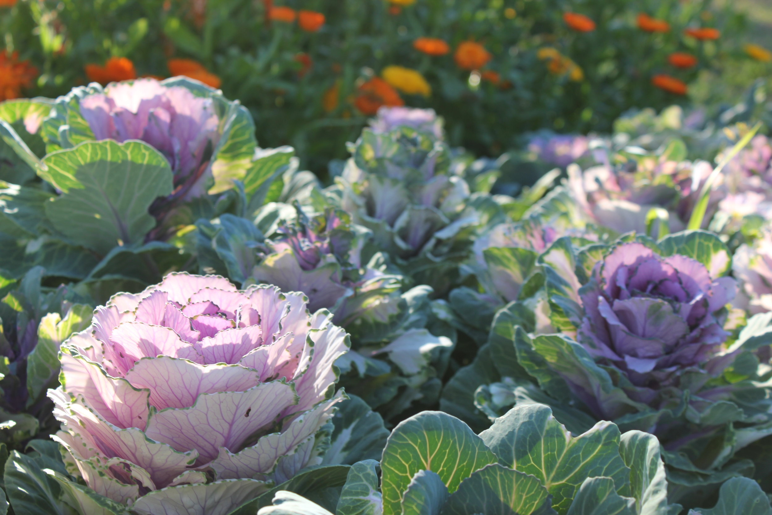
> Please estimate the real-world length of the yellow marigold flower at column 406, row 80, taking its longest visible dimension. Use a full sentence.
The object referred to as the yellow marigold flower at column 406, row 80 is roughly 6.8cm long.
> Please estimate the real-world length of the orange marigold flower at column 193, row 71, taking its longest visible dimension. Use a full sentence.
The object referred to as the orange marigold flower at column 193, row 71 is roughly 6.3cm long.
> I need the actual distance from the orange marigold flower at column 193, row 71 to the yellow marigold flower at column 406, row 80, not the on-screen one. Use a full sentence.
The orange marigold flower at column 193, row 71 and the yellow marigold flower at column 406, row 80 sit about 30.4cm from each other.
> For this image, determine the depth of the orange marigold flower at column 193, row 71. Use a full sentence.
Measured from the camera, the orange marigold flower at column 193, row 71 is 93.0cm away.
